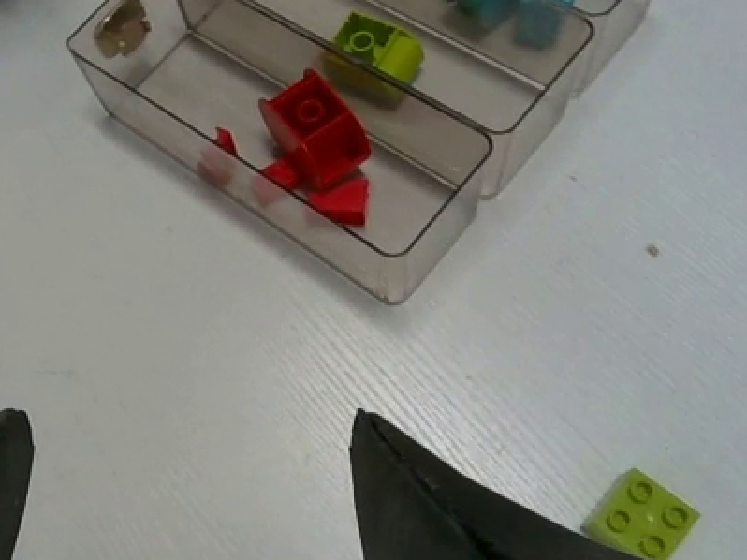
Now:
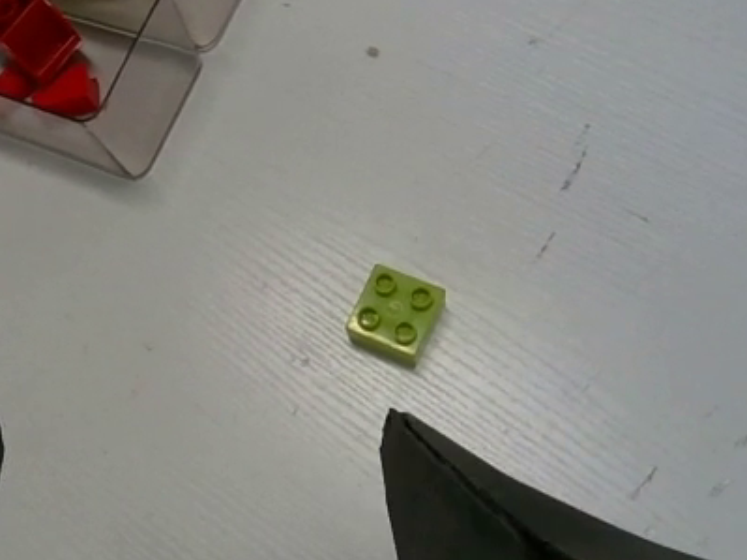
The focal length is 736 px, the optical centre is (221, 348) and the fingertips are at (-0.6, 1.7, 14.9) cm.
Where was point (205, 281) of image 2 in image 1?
[441, 425]
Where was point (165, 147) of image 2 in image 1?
[426, 281]
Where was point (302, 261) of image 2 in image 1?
[545, 435]
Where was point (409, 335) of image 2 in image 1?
[656, 548]
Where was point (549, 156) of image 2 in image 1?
out of view
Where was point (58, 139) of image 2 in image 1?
[318, 241]
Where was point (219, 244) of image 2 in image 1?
[463, 392]
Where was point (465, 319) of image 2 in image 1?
[700, 539]
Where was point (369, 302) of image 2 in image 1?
[623, 505]
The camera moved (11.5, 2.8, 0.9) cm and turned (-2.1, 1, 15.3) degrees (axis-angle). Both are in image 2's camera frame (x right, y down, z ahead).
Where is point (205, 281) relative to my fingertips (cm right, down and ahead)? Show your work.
Match in image 1: (441, 425)
Lens distortion: small
Corrected for the turn = (441, 425) rotated by (2.1, -1, -15.3) degrees = (436, 339)
Shift in x = 436 - 205 = 231 px
Pixels from centre = 436 - 221 = 215 px
Depth = (focal length · move right - pixels from centre · move ahead) / shift = (736 · 11.5 - 215 · 0.9) / 231 = (8464 - 193.5) / 231 = 8270.5 / 231 = 35.8 cm
Right of the camera = (x - centre x) · depth / focal length = (205 - 221) · 35.8 / 736 = -0.8 cm
Down from the camera = (y - centre y) · depth / focal length = (281 - 348) · 35.8 / 736 = -3.3 cm
From the fingertips = (right, down, depth) - fingertips = (-0.8, -3.3, 35.8) - (-0.6, 1.7, 14.9) = (-0.2, -5.0, 20.9) cm
Would closing now pinch that exact spot? no
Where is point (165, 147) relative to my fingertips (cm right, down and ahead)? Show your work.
Match in image 1: (426, 281)
Lens distortion: small
Corrected for the turn = (426, 281) rotated by (2.1, -1, -15.3) degrees = (385, 204)
Shift in x = 385 - 165 = 220 px
Pixels from centre = 385 - 221 = 164 px
Depth = (focal length · move right - pixels from centre · move ahead) / shift = (736 · 11.5 - 164 · 0.9) / 220 = (8464 - 147.6) / 220 = 8316.4 / 220 = 37.8 cm
Right of the camera = (x - centre x) · depth / focal length = (165 - 221) · 37.8 / 736 = -2.9 cm
Down from the camera = (y - centre y) · depth / focal length = (147 - 348) · 37.8 / 736 = -10.3 cm
From the fingertips = (right, down, depth) - fingertips = (-2.9, -10.3, 37.8) - (-0.6, 1.7, 14.9) = (-2.3, -12.0, 22.9) cm
Would closing now pinch that exact spot? no
